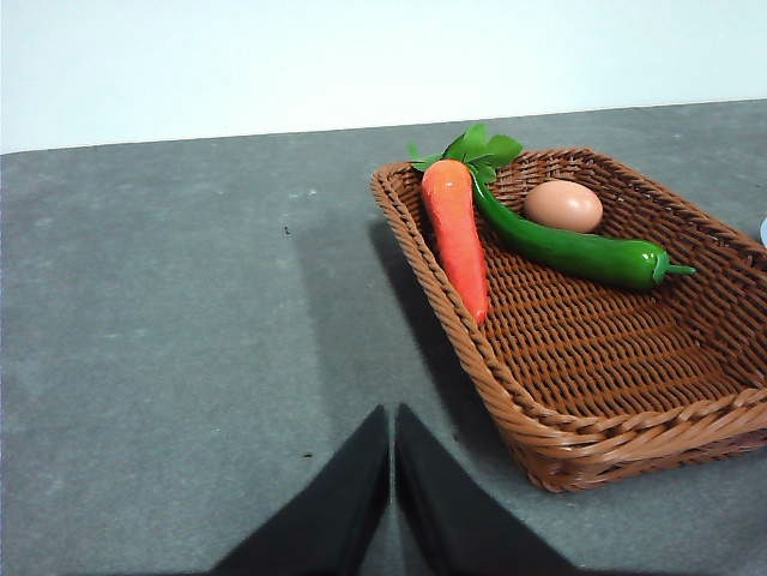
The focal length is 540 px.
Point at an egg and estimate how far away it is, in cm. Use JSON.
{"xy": [563, 204], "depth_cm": 41.7}
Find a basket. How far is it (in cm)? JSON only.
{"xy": [623, 360], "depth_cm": 31.5}
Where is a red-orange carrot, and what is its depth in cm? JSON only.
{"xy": [457, 234], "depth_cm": 36.6}
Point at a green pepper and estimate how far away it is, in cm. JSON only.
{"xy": [575, 250], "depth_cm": 37.2}
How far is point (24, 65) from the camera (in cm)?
63.3
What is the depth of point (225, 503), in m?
0.250
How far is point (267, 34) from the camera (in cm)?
67.2
